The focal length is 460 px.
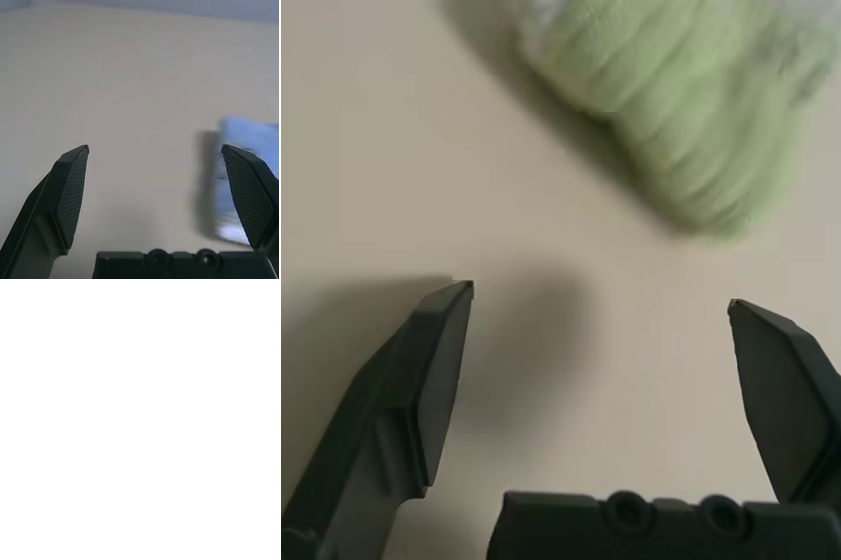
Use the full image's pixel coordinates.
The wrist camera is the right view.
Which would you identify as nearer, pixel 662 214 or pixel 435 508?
pixel 435 508

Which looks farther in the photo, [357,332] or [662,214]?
[662,214]

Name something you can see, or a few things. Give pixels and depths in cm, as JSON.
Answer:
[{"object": "green towel", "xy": [693, 105], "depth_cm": 18.3}]

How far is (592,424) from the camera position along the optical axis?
0.166m

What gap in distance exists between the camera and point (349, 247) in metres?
0.148

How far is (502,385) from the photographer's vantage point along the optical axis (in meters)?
0.157

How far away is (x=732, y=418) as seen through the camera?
18.8 cm

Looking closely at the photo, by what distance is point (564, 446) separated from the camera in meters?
0.160

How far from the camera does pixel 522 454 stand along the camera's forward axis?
15.4cm

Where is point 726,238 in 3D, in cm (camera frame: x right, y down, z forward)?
(7.1, -1.8, 19.8)

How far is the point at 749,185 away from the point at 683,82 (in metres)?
0.050

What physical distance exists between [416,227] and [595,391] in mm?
86

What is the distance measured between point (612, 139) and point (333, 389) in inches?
5.79

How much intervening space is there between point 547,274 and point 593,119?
0.077 meters

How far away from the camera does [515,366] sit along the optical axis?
0.527 feet

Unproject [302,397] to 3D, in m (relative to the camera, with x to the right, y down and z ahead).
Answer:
(-0.075, 0.034, 0.134)

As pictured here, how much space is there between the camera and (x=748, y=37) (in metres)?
0.207
